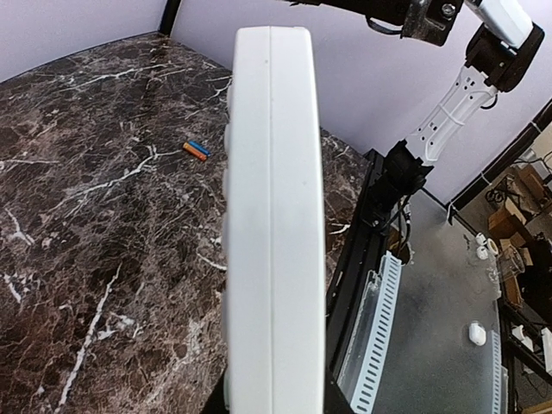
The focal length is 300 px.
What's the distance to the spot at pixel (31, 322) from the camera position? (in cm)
Approx. 22 cm.
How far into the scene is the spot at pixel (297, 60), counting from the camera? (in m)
Approx. 0.06 m.
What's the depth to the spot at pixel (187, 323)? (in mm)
Approx. 304 mm.
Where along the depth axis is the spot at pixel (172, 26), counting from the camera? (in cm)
Approx. 77 cm.
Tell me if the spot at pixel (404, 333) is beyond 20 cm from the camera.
Yes.
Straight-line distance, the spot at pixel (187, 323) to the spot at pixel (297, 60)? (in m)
Approx. 0.31 m.
